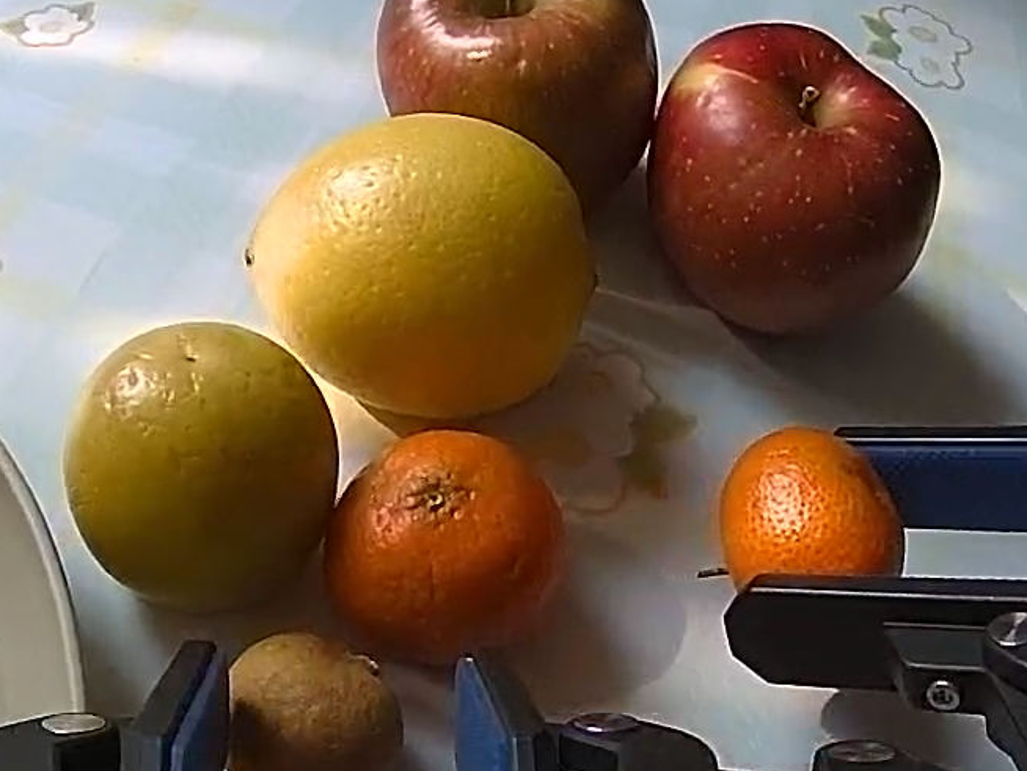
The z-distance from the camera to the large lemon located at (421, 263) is 0.196 meters.
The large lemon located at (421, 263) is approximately 0.058 meters in width.
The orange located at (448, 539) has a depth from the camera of 0.180 meters.
